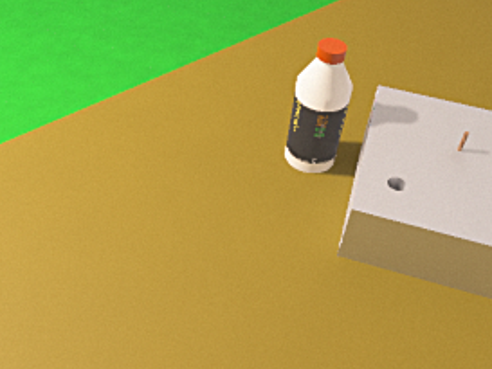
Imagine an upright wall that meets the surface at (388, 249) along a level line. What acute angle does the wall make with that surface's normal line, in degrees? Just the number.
90
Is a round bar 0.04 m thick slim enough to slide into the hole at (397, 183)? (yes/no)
No
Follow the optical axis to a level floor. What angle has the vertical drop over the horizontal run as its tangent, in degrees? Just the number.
46
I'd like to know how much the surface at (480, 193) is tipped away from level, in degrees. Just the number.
0
